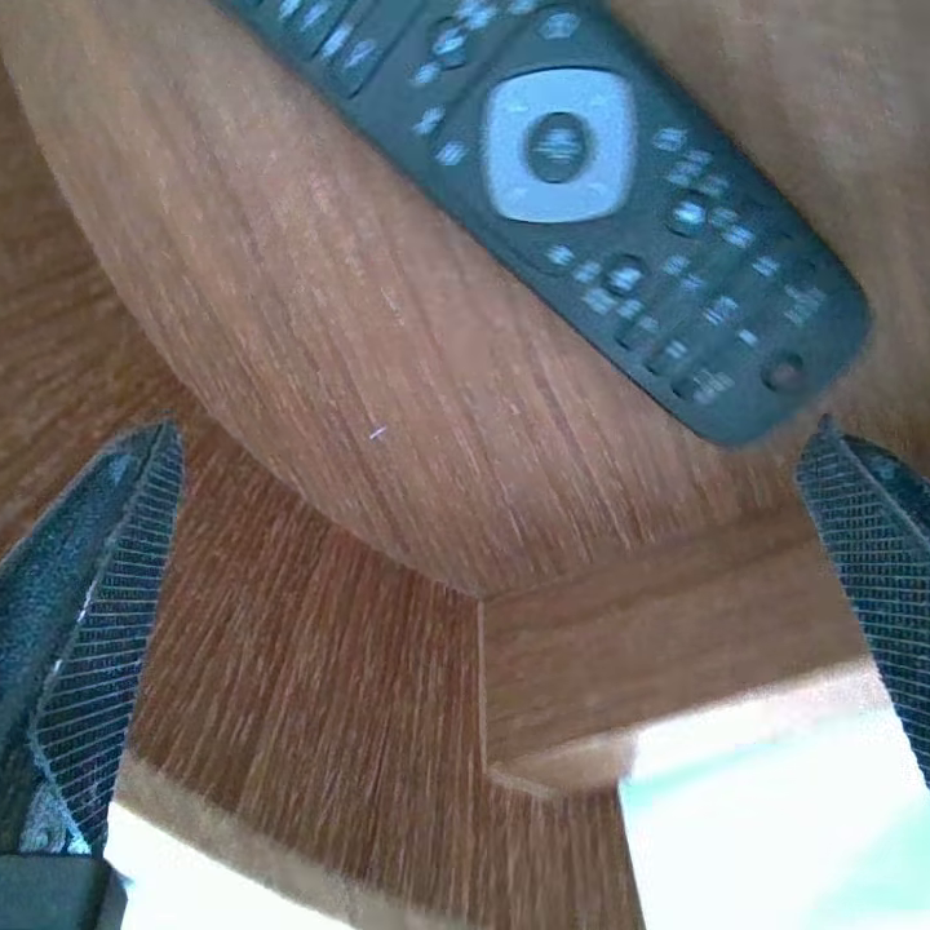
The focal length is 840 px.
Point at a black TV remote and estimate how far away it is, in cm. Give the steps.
Pixel: (510, 98)
Edge pixels: (480, 240), (649, 56)
Size in pixels = √((649 − 480)² + (240 − 56)²) = 250 px
Physical size ≈ 4.9 cm
Depth = focal length × physical size ÷ size in pixels = 840 × 4.9 ÷ 250 = 16.5 cm
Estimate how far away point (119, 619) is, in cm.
8.9
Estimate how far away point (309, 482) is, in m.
0.231
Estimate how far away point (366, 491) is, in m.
0.231
